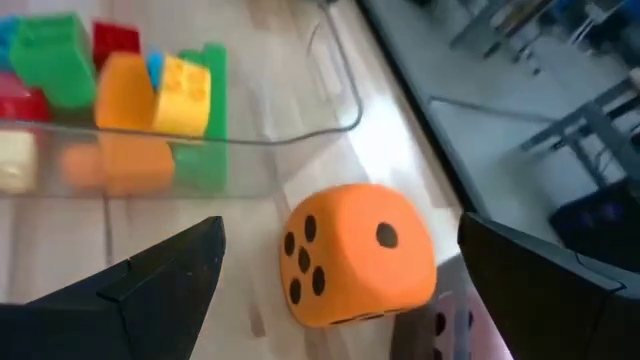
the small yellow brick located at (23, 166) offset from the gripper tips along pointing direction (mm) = 68
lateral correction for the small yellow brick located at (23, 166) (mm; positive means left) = 168
